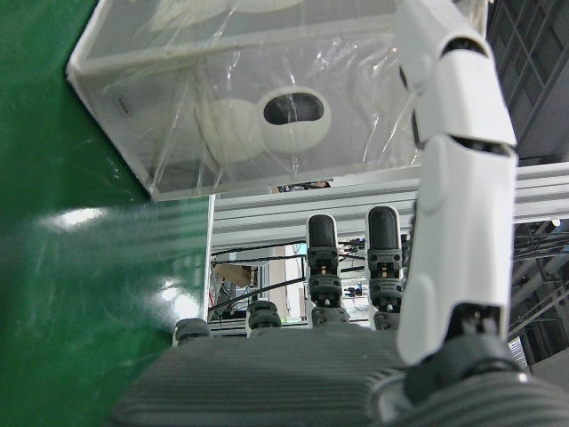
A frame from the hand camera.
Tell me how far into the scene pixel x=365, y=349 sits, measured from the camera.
Approximately 10.3 cm.

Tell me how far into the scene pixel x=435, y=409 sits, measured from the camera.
Approximately 7.4 cm.

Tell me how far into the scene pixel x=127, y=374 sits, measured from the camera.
Approximately 18.9 cm.

